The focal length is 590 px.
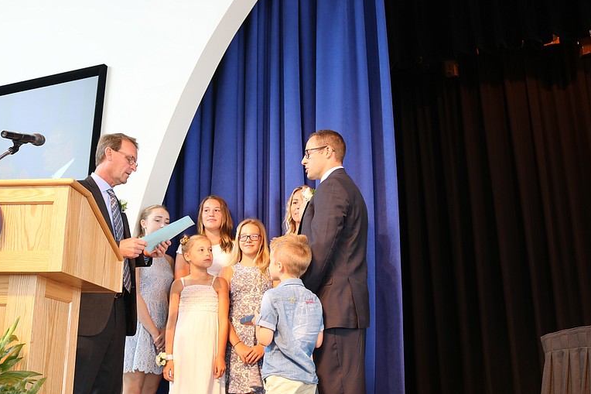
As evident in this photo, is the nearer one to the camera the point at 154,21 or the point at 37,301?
the point at 37,301

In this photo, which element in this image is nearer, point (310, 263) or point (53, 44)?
point (310, 263)

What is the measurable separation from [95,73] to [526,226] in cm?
320

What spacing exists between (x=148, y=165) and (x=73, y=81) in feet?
3.31

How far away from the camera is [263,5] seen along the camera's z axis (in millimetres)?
4554

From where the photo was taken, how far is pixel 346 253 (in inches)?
116

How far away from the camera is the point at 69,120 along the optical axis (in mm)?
4282

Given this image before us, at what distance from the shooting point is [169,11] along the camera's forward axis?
4.24 meters

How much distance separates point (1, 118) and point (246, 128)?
1.89 metres

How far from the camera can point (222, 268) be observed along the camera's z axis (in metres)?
3.79

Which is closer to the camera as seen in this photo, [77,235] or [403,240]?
[77,235]

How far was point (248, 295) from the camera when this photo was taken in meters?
3.55

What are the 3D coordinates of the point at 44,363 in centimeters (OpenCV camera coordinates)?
(-64, 43, 151)

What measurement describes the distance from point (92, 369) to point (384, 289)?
1867mm

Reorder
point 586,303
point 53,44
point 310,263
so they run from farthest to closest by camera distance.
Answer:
point 53,44 → point 586,303 → point 310,263

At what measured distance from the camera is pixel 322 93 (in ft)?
13.4

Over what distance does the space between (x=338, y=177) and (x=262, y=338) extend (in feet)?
3.03

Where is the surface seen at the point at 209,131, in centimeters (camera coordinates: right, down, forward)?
(-66, -50, 455)

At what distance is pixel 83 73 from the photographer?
433cm

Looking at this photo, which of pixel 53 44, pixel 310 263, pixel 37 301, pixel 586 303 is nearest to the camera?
pixel 37 301

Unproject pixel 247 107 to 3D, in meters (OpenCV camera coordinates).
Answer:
(-0.36, -0.67, 4.46)

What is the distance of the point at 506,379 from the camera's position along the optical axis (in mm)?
3859

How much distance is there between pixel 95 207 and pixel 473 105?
130 inches
